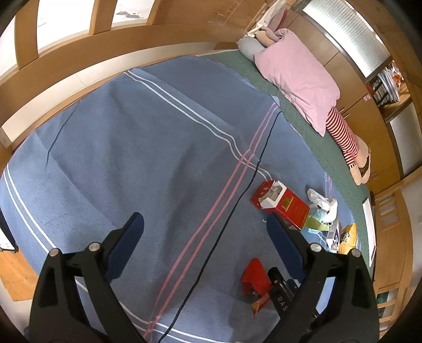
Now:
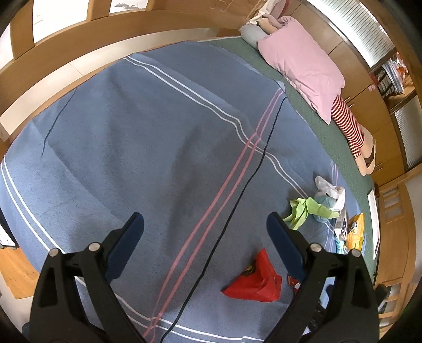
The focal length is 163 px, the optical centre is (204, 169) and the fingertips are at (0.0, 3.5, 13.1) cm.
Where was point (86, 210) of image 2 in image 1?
[90, 221]
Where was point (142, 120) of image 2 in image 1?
[143, 137]
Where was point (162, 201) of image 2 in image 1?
[160, 215]
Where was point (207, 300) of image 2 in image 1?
[202, 306]
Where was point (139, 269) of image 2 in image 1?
[138, 277]
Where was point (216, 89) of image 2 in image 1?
[212, 106]
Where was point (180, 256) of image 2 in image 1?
[176, 265]
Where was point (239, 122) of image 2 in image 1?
[233, 139]
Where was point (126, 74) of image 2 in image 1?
[126, 90]
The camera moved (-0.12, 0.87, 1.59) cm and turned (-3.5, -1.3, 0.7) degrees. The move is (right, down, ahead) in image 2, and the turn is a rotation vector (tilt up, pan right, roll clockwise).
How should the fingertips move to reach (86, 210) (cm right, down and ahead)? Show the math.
Match in image 1: (90, 221)
Lens distortion: too large to triangulate
Depth ≈ 14.0 cm
Right of the camera ≈ -13.0 cm
Down from the camera ≈ 4.4 cm
From the fingertips = (right, down, depth) − fingertips = (-13.0, 4.4, 14.0) − (0.0, 3.5, 13.1) = (-13.0, 0.9, 0.9) cm
Between the fingers? no
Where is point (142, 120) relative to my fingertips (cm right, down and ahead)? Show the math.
Match in image 1: (143, 137)
Lens distortion: small
Without the rotation = (143, 137) rotated by (3.5, 1.3, -0.7) degrees = (146, 128)
Disparity in y = 128 − 120 = 8 px, too small to triangulate
Depth ≈ 20.8 cm
Right of the camera ≈ -8.7 cm
Down from the camera ≈ -6.9 cm
From the fingertips = (right, down, depth) − fingertips = (-8.7, -6.9, 20.8) − (0.0, 3.5, 13.1) = (-8.7, -10.4, 7.7) cm
Between the fingers? no
